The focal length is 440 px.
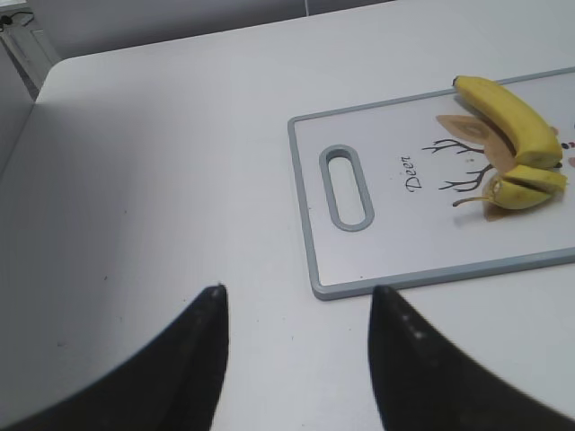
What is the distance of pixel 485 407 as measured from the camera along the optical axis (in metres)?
0.07

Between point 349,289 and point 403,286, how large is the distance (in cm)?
4.3

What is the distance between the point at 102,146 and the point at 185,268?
21.8 centimetres

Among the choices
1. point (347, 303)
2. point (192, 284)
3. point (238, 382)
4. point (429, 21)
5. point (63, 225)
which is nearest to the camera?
point (238, 382)

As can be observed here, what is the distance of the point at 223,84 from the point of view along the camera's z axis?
57.1 centimetres

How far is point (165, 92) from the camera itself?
57.9cm

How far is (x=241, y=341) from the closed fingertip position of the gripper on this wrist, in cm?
24.4

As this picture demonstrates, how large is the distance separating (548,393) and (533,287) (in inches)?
3.11

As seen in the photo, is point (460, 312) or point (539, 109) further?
point (539, 109)

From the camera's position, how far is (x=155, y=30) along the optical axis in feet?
2.27

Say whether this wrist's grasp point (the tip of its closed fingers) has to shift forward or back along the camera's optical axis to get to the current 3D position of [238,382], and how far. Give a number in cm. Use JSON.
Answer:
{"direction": "forward", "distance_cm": 20.8}

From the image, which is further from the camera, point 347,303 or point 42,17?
point 42,17

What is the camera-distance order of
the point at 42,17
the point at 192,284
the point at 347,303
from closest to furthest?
the point at 347,303 < the point at 192,284 < the point at 42,17

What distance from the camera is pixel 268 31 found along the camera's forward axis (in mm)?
638

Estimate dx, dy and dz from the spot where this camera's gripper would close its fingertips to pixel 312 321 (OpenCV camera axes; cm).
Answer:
(1.7, 6.4, 23.0)

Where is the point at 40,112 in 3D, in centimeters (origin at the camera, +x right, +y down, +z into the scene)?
(-32.6, -11.6, 58.9)

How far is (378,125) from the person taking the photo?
0.47 metres

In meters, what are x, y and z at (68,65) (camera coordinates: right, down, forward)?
(-0.323, -0.199, 0.656)

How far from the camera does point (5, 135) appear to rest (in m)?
0.54

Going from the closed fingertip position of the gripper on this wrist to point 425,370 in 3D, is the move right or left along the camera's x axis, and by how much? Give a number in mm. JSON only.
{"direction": "right", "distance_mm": 22}

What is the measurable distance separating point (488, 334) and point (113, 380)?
1.028ft

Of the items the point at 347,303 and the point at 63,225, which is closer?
the point at 347,303

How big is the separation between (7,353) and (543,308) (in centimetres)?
42.8

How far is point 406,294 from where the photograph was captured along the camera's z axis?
35.4 centimetres

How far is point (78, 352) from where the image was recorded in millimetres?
363

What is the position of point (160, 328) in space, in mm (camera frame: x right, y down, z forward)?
(-105, 106, 366)

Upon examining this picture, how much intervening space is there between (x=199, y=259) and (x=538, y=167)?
0.31m
